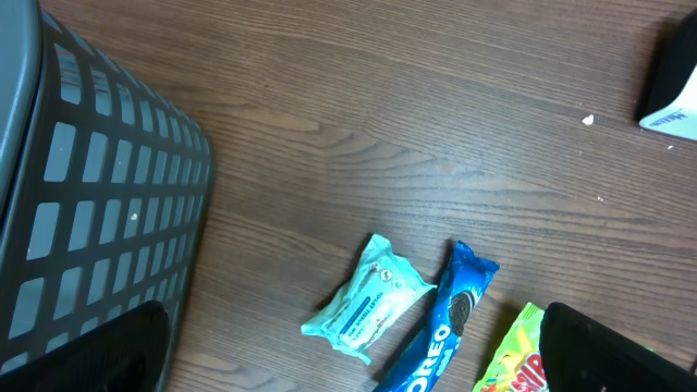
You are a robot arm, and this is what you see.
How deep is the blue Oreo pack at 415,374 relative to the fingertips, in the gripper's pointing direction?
0.161 meters.
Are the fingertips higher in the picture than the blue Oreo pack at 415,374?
Yes.
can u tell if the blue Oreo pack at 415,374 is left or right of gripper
Right.
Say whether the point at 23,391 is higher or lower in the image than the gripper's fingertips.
Lower.
